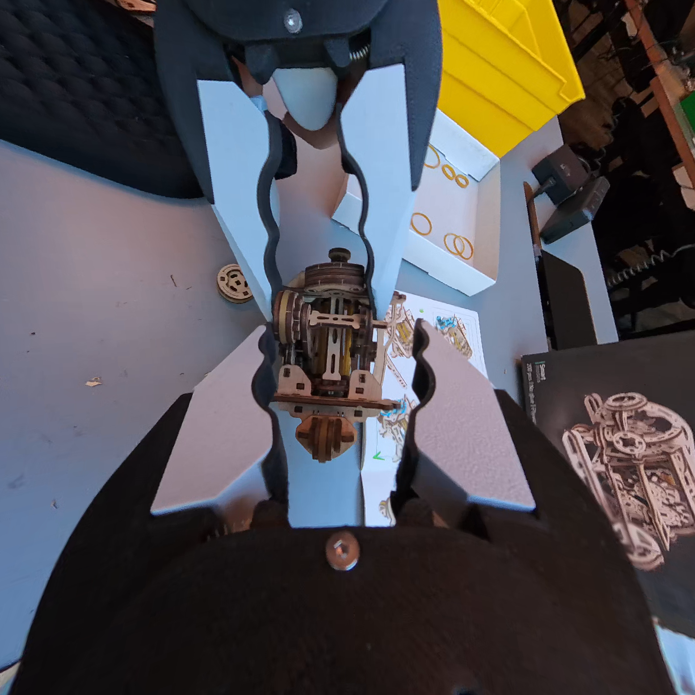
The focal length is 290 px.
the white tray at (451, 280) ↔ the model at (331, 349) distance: 19.0 cm.
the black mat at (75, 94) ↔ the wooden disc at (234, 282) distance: 13.9 cm.
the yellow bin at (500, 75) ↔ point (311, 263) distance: 30.7 cm.
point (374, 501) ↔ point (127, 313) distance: 19.8 cm.
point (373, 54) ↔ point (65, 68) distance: 20.5 cm.
